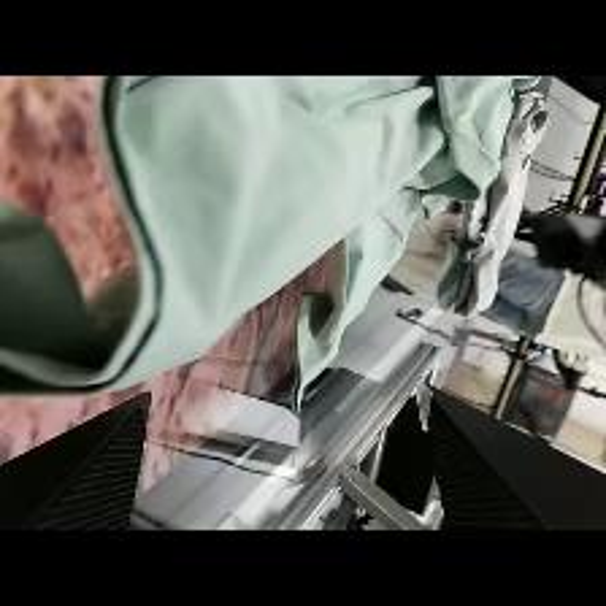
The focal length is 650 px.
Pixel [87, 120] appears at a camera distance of twenty-five centimetres.
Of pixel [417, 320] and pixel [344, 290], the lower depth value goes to pixel [344, 290].
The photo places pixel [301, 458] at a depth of sixty centimetres.
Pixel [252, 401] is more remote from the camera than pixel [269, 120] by nineteen centimetres.
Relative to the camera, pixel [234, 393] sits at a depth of forty-five centimetres.
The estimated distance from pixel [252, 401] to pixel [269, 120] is twenty-five centimetres.
